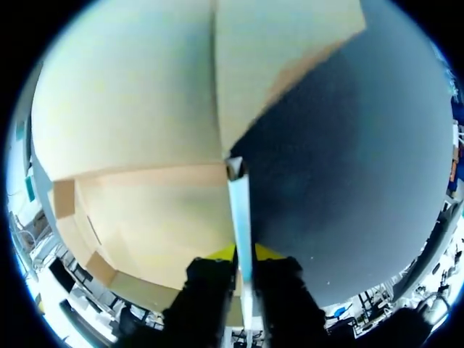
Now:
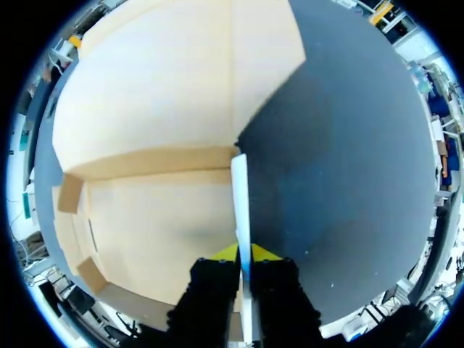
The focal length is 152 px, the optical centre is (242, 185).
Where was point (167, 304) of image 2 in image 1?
[171, 291]
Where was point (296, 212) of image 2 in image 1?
[311, 222]
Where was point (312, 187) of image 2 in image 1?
[335, 197]
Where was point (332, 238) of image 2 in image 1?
[340, 246]
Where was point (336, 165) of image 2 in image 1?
[364, 175]
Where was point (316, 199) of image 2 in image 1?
[335, 210]
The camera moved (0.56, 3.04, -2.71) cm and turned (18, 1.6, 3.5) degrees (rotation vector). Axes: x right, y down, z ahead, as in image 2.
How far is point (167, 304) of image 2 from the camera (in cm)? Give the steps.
In image 1: (171, 291)
Lens distortion: too large to triangulate
Depth by eye ≈ 10.9 cm
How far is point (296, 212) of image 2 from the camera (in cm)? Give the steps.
In image 1: (311, 222)
Lens distortion: too large to triangulate
Depth by eye ≈ 11.2 cm
